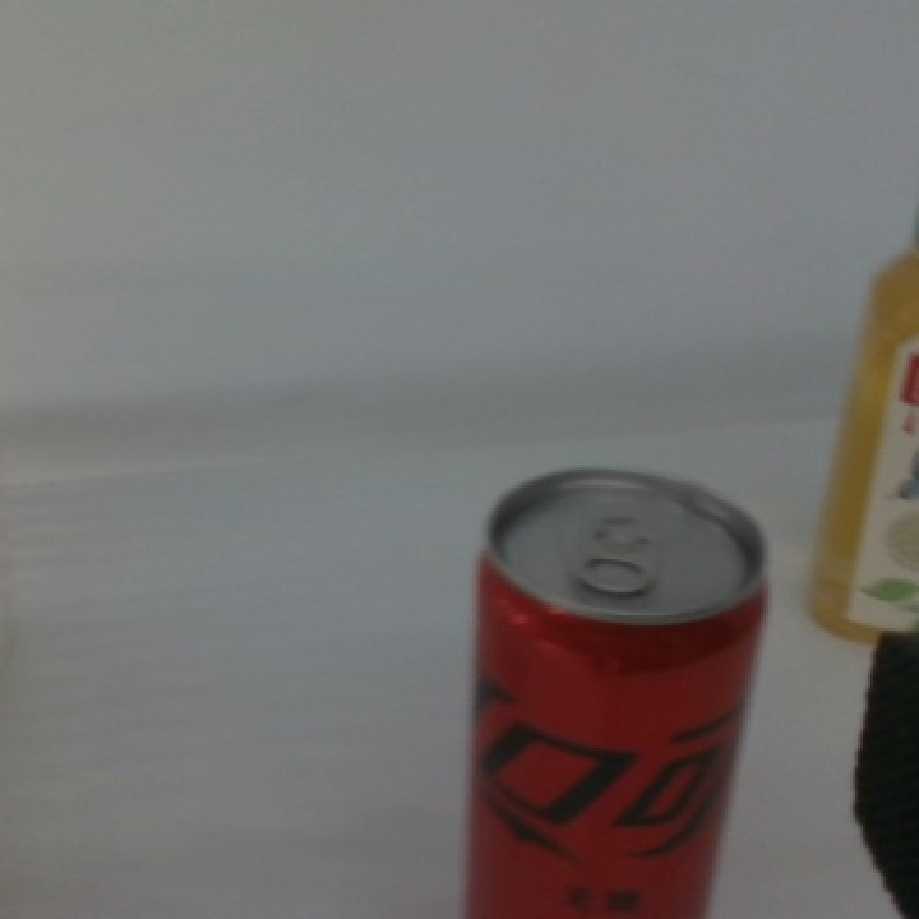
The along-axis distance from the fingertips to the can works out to 8.0 centimeters.
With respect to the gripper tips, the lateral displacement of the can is 4.2 centimeters right.
